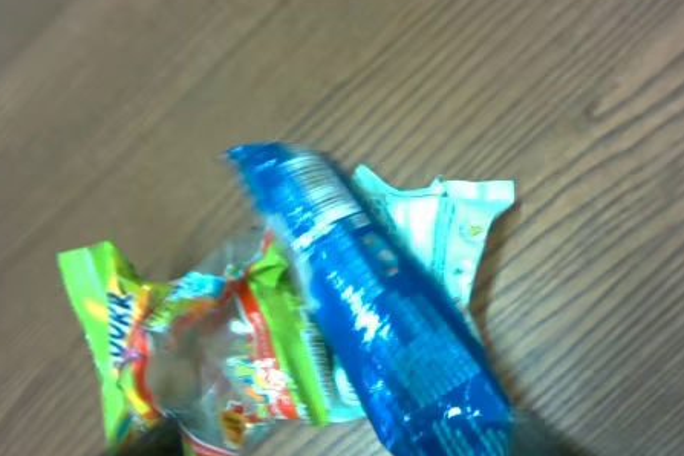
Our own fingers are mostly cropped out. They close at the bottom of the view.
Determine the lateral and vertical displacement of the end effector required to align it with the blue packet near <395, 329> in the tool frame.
Right 2.0 centimetres, down 3.7 centimetres.
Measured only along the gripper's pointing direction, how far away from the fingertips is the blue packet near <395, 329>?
9.2 centimetres.
